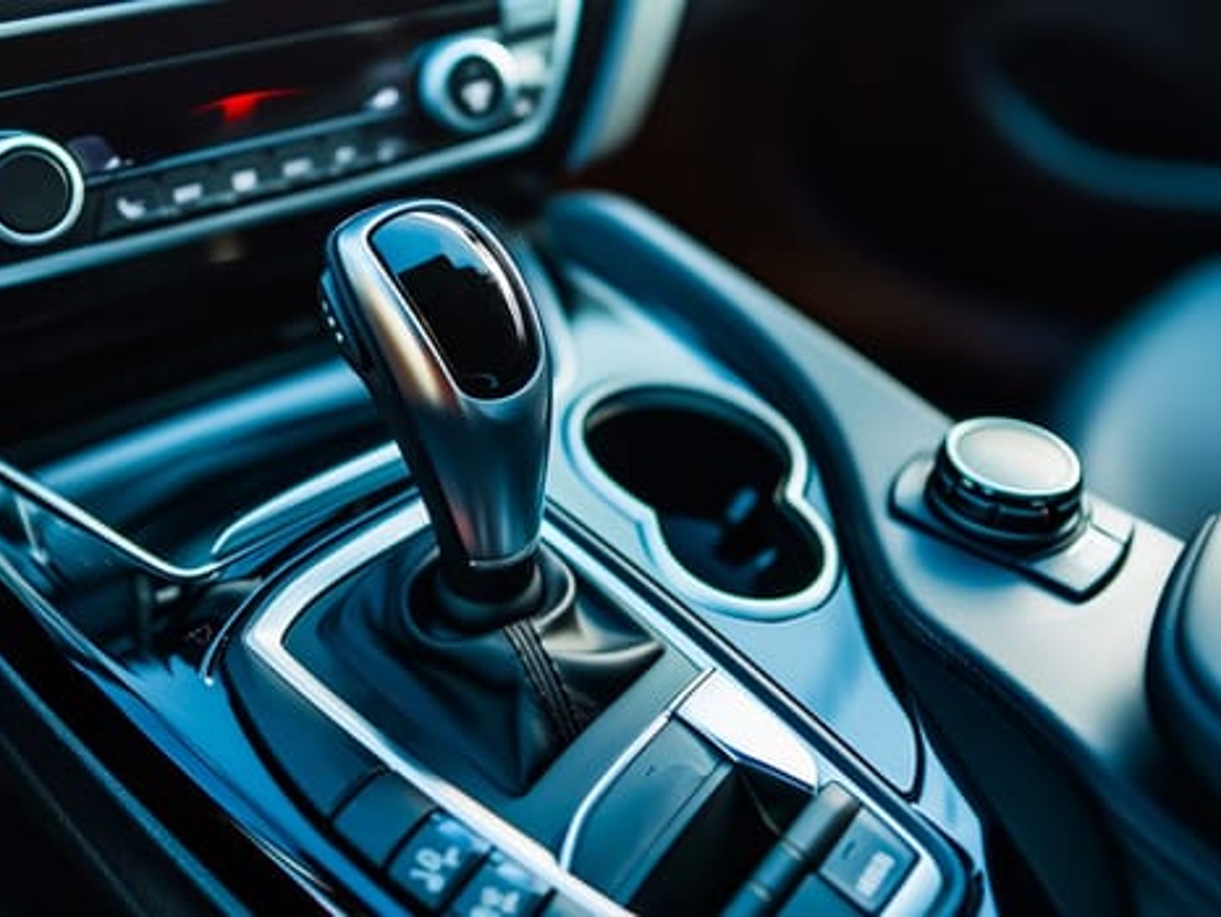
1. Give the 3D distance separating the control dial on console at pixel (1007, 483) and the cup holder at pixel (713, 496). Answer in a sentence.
The control dial on console at pixel (1007, 483) and the cup holder at pixel (713, 496) sit about 12.0 cm from each other.
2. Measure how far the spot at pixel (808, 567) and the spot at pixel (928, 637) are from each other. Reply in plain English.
Straight-line distance, the spot at pixel (808, 567) to the spot at pixel (928, 637): 5.3 cm.
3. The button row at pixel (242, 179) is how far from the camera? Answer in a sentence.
The depth at the button row at pixel (242, 179) is 72.7 cm.
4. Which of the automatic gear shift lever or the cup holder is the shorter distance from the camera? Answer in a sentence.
Between the automatic gear shift lever and the cup holder, the one that comes first in depth is the automatic gear shift lever.
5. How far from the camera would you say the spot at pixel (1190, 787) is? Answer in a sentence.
The distance between the lens and the spot at pixel (1190, 787) is 59.9 cm.
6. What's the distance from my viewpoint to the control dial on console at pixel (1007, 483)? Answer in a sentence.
Along the camera's viewing axis, the control dial on console at pixel (1007, 483) is 68.5 cm out.
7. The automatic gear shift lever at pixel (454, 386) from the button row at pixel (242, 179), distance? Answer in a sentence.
The vector from the automatic gear shift lever at pixel (454, 386) to the button row at pixel (242, 179) has a length of 18.3 cm.
